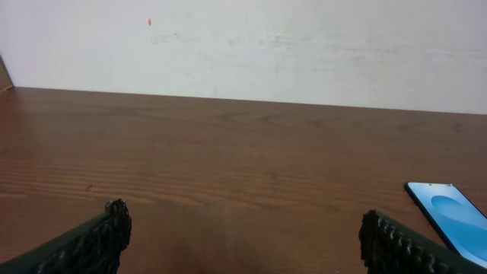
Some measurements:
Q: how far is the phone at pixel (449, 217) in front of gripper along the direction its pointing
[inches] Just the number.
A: 6.6
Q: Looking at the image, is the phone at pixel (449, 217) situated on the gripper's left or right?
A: right
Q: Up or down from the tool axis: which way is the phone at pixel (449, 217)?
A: down
